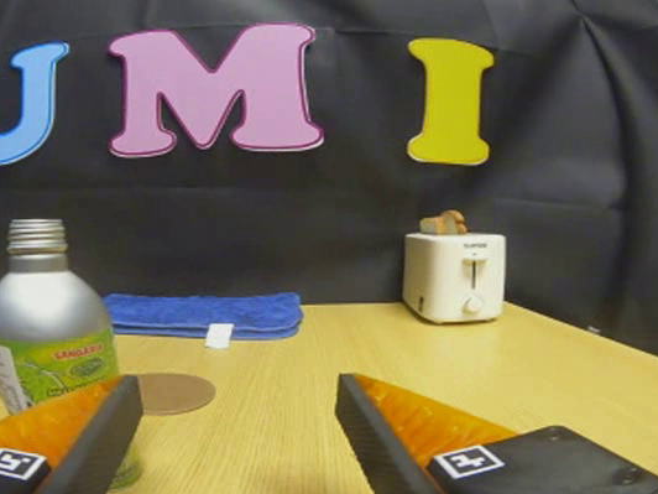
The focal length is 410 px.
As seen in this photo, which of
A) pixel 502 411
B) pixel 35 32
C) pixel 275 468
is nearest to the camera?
pixel 275 468

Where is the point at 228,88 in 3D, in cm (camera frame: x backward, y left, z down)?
(-56.3, 15.0, -28.8)

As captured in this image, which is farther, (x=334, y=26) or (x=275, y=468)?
(x=334, y=26)

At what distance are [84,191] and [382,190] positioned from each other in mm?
503

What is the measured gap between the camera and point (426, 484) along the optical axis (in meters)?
0.077

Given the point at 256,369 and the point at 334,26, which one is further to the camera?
the point at 334,26

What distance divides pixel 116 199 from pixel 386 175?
0.450 meters

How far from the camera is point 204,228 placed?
60.8cm

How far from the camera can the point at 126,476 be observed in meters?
0.162

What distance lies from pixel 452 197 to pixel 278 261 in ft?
1.038

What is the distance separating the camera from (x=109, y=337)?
15.1 centimetres

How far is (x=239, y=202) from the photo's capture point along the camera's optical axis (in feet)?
1.992

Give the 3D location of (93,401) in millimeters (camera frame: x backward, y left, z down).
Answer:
(-110, 79, 64)

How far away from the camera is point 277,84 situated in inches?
22.58

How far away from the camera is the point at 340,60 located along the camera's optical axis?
1.894ft

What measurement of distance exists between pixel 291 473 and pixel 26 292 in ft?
0.612

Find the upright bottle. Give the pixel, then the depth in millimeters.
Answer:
(48, 339), 122 millimeters

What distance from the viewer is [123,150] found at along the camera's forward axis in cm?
55.9
